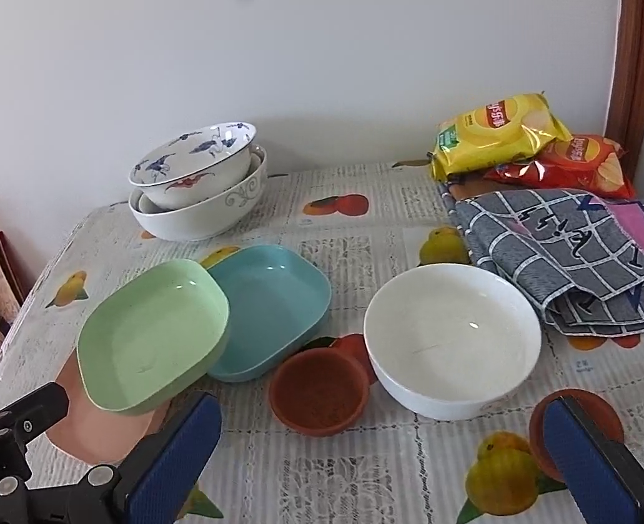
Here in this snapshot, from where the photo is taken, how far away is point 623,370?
0.783ft

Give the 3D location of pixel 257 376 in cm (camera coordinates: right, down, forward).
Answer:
(-5.2, 8.9, 29.1)

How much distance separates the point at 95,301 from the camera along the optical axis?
42.3cm

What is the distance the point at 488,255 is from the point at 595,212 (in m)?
0.143

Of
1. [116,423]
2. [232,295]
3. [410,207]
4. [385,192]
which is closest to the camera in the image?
[116,423]

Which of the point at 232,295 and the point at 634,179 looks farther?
the point at 634,179

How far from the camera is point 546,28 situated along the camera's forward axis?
17.23 inches

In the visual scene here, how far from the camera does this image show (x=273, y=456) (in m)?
0.251

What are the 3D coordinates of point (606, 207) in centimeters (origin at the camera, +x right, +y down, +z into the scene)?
(30.3, -6.6, 33.2)

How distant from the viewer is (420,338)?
0.283 metres

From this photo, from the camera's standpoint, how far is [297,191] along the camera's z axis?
0.537m

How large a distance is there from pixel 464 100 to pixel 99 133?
1.972ft

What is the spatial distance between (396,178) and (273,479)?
0.417 meters

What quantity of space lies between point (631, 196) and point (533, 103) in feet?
0.557

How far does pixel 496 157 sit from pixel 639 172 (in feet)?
1.114

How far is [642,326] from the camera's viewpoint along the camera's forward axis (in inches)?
10.03

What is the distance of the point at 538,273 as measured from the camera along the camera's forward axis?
0.261m

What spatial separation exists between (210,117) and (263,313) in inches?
13.96

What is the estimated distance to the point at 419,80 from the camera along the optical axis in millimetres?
512

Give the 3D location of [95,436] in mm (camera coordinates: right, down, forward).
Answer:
(-208, 146, 274)

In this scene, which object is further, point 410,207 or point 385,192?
point 385,192

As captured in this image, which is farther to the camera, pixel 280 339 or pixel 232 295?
pixel 232 295

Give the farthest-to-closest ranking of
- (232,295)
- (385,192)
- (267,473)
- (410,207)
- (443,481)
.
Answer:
(385,192)
(410,207)
(232,295)
(267,473)
(443,481)
